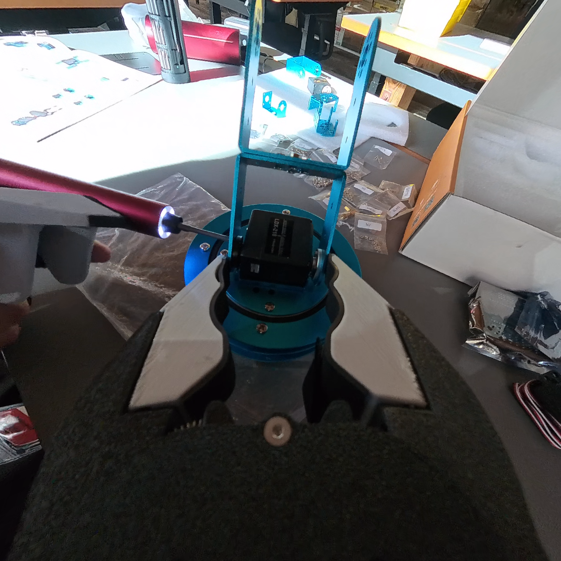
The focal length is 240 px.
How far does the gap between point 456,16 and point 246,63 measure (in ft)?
5.26

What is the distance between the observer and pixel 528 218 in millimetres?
259

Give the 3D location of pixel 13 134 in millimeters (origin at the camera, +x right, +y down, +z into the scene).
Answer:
(-370, -202, 326)

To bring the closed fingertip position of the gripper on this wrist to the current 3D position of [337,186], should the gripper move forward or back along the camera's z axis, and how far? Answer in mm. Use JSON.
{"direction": "back", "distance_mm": 24}

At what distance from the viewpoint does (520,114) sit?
0.34 m

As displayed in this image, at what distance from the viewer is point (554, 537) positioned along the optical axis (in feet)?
0.51

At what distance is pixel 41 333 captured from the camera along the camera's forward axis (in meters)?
0.19

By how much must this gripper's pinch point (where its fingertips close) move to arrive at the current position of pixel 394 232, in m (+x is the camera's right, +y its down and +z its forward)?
(0.149, -0.048, 0.153)

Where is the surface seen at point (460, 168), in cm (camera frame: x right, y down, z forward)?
(21.8, -13.6, 28.5)

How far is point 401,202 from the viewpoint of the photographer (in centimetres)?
33.8

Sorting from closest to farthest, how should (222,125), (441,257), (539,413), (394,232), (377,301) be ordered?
(377,301), (539,413), (441,257), (394,232), (222,125)

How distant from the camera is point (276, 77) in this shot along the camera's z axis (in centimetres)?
54.4

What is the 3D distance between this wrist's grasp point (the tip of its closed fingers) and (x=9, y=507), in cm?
29.3

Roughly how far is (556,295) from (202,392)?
333 millimetres

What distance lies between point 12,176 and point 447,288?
1.193 ft

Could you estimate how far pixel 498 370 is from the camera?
21.7cm

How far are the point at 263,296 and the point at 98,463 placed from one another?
104mm

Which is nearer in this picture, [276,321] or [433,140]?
[276,321]

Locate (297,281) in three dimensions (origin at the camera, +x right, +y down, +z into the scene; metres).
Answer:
(0.011, 0.001, 0.142)

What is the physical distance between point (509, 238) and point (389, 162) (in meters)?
0.25

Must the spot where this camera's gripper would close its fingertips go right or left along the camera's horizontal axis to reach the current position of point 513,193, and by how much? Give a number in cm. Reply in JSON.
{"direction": "right", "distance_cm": 26.7}

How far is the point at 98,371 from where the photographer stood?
18.1 cm

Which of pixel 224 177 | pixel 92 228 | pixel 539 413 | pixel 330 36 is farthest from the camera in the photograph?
pixel 330 36

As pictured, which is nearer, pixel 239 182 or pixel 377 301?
pixel 377 301

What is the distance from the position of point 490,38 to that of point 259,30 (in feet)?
5.75

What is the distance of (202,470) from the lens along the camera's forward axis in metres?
0.04

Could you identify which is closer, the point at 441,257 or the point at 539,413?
the point at 539,413
